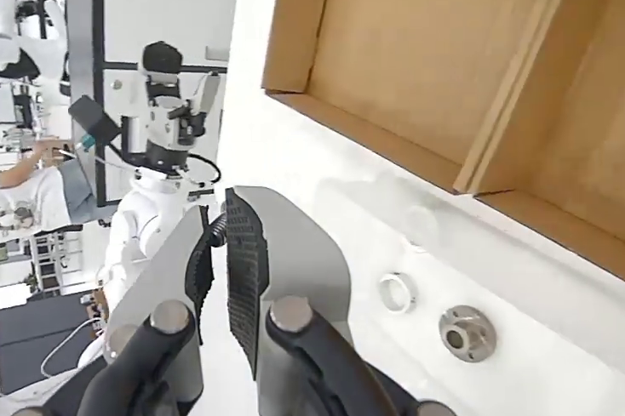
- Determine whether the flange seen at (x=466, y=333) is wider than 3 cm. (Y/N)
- Y
